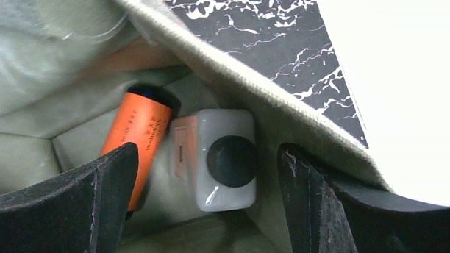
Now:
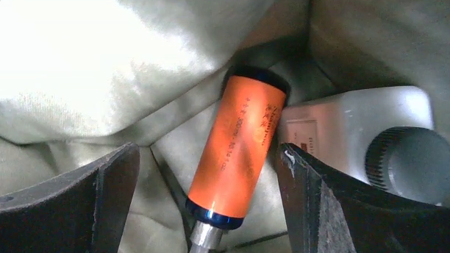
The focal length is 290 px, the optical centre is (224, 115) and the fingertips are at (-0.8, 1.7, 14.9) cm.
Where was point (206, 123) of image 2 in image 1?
[107, 125]
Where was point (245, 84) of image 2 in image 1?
[134, 99]
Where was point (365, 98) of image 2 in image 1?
[212, 115]
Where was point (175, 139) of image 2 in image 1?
[78, 135]
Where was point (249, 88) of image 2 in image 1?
[137, 103]
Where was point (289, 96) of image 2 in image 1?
[179, 109]
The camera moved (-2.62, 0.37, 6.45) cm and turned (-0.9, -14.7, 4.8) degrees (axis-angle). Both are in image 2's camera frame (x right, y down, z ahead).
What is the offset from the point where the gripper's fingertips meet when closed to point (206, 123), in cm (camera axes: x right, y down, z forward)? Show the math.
In image 1: (107, 125)
Lens distortion: small, but there's too little parallax to triangulate reliably
Depth: about 29.0 cm
Right of the camera = (x - centre x) * depth / focal length = (206 - 224) * 29.0 / 290 = -1.8 cm
Down from the camera = (y - centre y) * depth / focal length = (123 - 115) * 29.0 / 290 = 0.8 cm
From the fingertips = (right, down, depth) - fingertips = (-1.8, 0.8, 29.0) - (-0.8, 1.7, 14.9) = (-1.0, -0.9, 14.1) cm
If I closed now, would that point be between the fingertips? no
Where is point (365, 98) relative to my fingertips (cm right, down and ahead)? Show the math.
In image 1: (212, 115)
Lens distortion: small
With the camera's turn undone = (212, 115) rotated by (0.9, 14.7, -4.8) degrees = (287, 108)
Parallax in x = 287 - 365 = -78 px
Pixels from centre = 287 - 224 = 63 px
Depth = (focal length * move right - pixels from centre * move ahead) / parallax = (290 * (-2.62) - 63 * 6.45) / (-78) = (-759.8 - 406.35) / (-78) = -1166.15 / (-78) = 15.0 cm
Right of the camera = (x - centre x) * depth / focal length = (365 - 224) * 15.0 / 290 = 7.3 cm
Down from the camera = (y - centre y) * depth / focal length = (98 - 115) * 15.0 / 290 = -0.9 cm
From the fingertips = (right, down, depth) - fingertips = (7.3, -0.9, 15.0) - (-0.8, 1.7, 14.9) = (8.1, -2.6, 0.1) cm
If I closed now, would that point be between the fingertips? no
